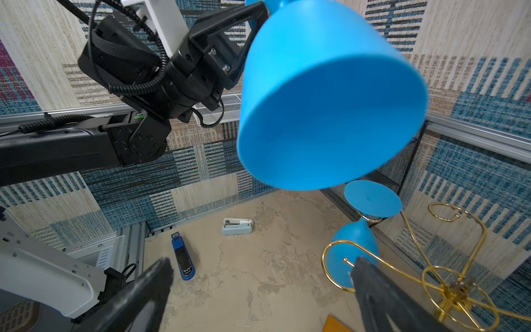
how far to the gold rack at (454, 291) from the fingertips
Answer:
approx. 9 in
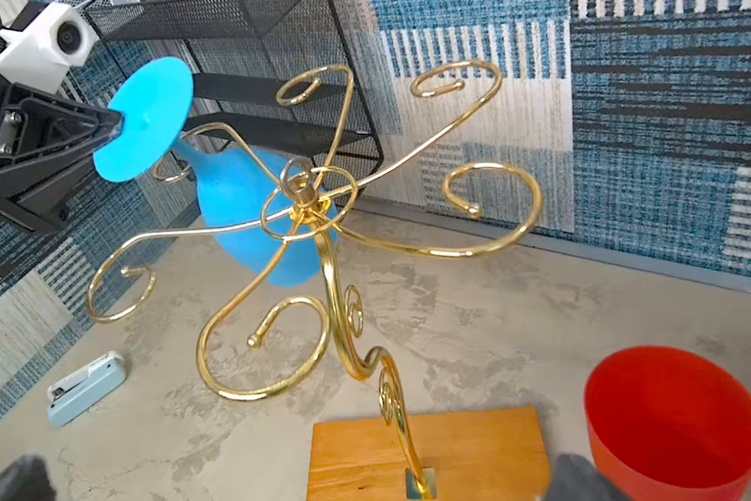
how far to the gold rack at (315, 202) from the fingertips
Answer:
approx. 8 in
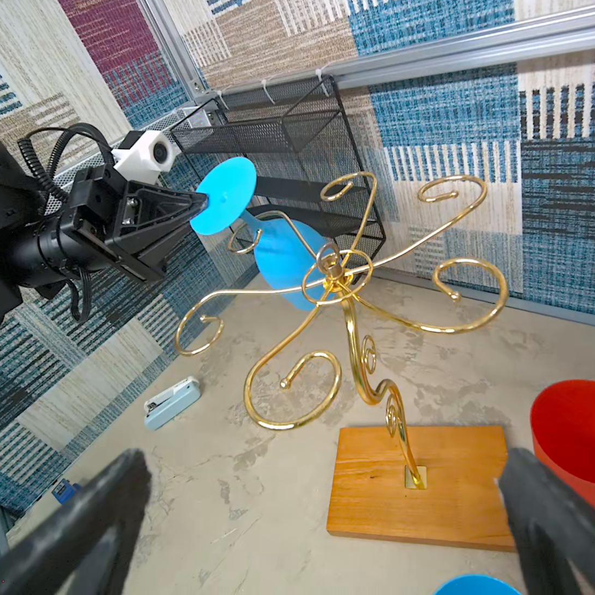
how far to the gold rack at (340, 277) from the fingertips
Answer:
approx. 7 in
